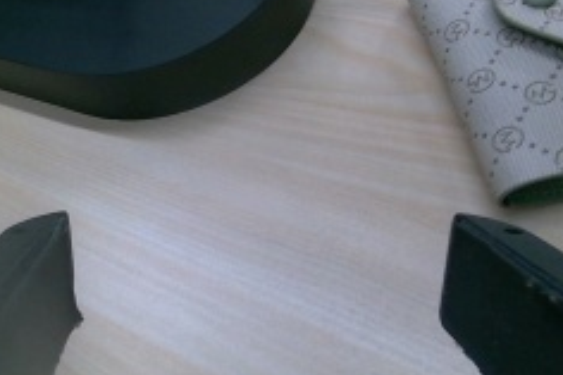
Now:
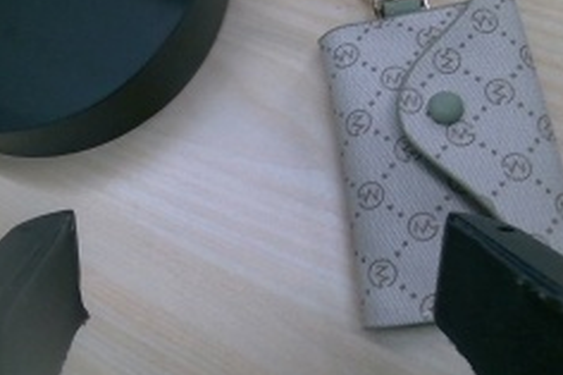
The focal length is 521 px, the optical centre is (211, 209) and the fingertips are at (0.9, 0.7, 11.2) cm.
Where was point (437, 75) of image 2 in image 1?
out of view
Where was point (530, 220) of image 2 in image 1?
out of view
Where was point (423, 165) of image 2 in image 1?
[529, 45]
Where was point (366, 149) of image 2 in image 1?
[468, 47]
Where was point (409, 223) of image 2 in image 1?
[525, 92]
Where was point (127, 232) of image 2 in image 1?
[241, 164]
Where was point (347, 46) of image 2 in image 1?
out of view
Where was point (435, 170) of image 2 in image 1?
[541, 43]
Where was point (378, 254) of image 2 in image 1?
[499, 124]
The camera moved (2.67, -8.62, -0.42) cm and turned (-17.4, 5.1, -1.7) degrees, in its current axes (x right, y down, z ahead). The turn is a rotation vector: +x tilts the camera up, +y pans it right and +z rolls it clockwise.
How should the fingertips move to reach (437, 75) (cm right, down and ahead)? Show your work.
In image 1: out of view, so can't triangulate
Depth ≈ 15.9 cm
Right of the camera = (x - centre x) × depth / focal length = (437 - 211) × 15.9 / 521 = 6.9 cm
Down from the camera = (y - centre y) × depth / focal length = (75 - 209) × 15.9 / 521 = -4.1 cm
From the fingertips = (right, down, depth) - fingertips = (6.9, -4.1, 15.9) - (0.9, 0.7, 11.2) = (6.0, -4.8, 4.7) cm
Between the fingers? no
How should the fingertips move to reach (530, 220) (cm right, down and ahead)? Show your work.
In image 1: out of view, so can't triangulate
Depth ≈ 14.4 cm
Right of the camera = (x - centre x) × depth / focal length = (530 - 211) × 14.4 / 521 = 8.8 cm
Down from the camera = (y - centre y) × depth / focal length = (220 - 209) × 14.4 / 521 = 0.3 cm
From the fingertips = (right, down, depth) - fingertips = (8.8, 0.3, 14.4) - (0.9, 0.7, 11.2) = (7.9, -0.4, 3.2) cm
Between the fingers? no
